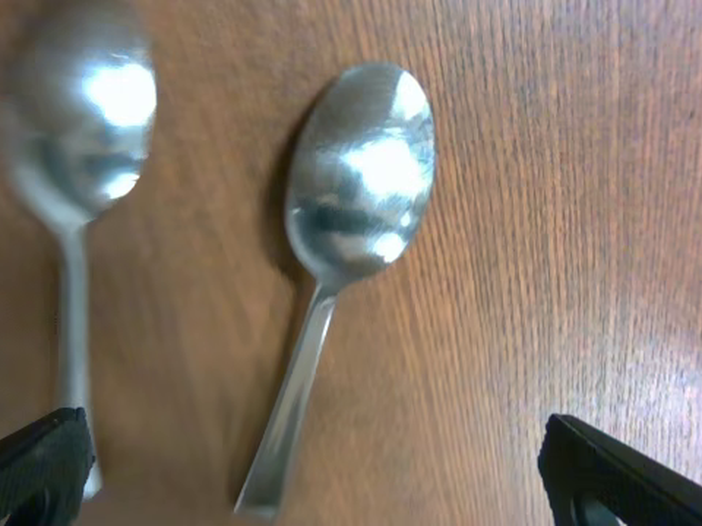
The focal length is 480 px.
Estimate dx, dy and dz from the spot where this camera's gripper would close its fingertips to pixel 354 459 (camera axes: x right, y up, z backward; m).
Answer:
(0.009, -0.047, -0.102)

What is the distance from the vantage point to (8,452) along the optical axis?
6.9 centimetres

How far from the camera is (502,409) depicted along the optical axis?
0.636 ft

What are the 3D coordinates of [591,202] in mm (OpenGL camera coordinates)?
(78, 20, -161)

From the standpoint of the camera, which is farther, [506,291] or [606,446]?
[506,291]

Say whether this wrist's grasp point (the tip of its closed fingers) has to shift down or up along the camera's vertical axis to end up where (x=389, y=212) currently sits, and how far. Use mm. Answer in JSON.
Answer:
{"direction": "up", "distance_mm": 49}

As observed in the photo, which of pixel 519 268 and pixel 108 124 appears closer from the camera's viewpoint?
pixel 108 124

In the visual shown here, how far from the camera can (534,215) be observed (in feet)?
0.53

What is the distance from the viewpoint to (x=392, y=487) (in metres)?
0.20

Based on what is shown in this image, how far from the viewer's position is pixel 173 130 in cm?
13.7

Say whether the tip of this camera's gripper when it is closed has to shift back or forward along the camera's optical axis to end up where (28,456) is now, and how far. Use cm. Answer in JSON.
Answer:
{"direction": "back", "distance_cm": 2.3}

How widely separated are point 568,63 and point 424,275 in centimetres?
7.7

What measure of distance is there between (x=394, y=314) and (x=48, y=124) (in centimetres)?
12.6

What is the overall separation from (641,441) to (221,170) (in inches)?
7.99

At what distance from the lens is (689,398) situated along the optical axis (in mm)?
201

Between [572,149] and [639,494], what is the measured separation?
0.364 ft

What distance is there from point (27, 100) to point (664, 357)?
0.780 ft

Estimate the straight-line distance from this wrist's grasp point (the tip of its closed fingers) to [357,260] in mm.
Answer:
64

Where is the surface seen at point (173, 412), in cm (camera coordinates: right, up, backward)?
(-6.9, -5.8, -17.8)

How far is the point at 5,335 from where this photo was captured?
0.16 metres

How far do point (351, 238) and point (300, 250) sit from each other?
0.055 ft

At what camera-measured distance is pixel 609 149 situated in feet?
0.51

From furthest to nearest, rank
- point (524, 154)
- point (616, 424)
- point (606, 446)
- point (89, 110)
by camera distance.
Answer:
point (616, 424)
point (524, 154)
point (89, 110)
point (606, 446)

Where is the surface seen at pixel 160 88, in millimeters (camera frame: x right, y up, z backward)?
(-55, 51, -132)

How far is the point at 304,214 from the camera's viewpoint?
5.60 inches

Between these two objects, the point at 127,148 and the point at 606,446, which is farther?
the point at 127,148

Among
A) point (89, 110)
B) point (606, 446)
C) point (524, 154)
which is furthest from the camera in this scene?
point (524, 154)
